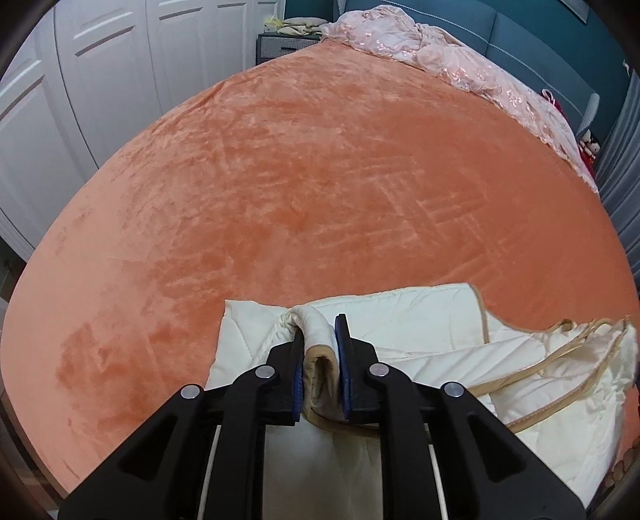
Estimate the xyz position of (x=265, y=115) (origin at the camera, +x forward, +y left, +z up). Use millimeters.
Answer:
(330, 86, 227)

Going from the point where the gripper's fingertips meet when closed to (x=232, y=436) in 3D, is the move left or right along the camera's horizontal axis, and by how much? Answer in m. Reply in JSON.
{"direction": "left", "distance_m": 0.022}

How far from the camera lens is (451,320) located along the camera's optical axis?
189 mm

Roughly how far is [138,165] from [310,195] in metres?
0.236

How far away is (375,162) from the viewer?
300 mm

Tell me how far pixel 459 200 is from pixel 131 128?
113.4 cm

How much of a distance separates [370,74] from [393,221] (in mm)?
604

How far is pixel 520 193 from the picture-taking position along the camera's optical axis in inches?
13.69

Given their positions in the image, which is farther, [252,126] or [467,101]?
[467,101]

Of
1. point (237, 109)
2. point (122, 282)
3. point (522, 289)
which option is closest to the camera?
point (122, 282)

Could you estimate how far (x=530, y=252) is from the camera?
0.875 ft

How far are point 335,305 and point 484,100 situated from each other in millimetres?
1189

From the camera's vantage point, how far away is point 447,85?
71.7 cm

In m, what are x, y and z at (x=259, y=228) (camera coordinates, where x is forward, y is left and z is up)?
(0.218, 0.055, 0.030)

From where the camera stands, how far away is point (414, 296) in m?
0.200

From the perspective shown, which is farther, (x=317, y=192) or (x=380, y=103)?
(x=380, y=103)

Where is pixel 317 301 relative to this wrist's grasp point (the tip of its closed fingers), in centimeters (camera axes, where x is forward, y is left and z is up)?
(6.0, 0.2, 0.3)

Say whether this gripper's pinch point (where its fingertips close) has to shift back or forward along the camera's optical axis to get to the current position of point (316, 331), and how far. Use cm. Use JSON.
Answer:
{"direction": "back", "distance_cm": 3.3}

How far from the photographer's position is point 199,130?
290 mm

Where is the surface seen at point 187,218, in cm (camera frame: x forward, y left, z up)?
(21.0, 12.8, 4.1)

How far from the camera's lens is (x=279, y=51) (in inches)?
44.72

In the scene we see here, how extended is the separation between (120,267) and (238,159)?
0.180 meters

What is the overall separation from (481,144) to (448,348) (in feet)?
1.623

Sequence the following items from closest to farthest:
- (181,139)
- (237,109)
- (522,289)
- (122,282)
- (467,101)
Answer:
(122,282)
(522,289)
(181,139)
(237,109)
(467,101)

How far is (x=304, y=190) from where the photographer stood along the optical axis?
0.830 feet

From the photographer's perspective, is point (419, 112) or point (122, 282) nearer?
point (122, 282)

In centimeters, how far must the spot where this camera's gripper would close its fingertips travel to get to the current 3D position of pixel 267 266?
8.7
